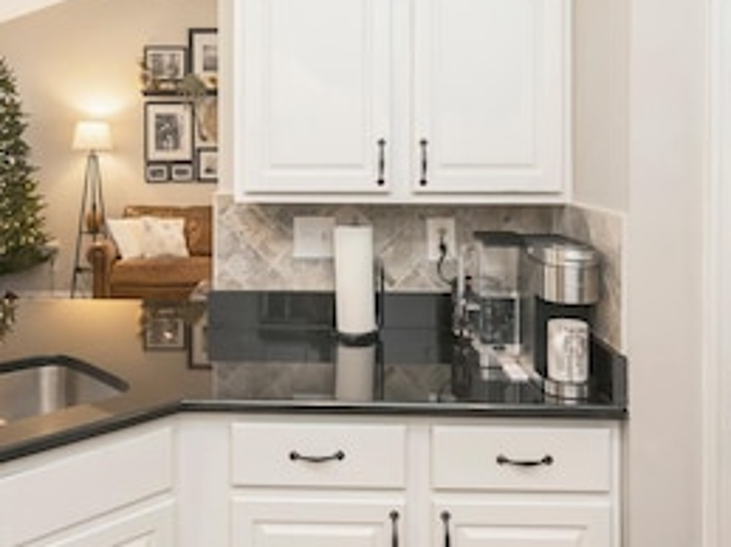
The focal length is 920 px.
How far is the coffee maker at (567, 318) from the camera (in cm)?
208.2
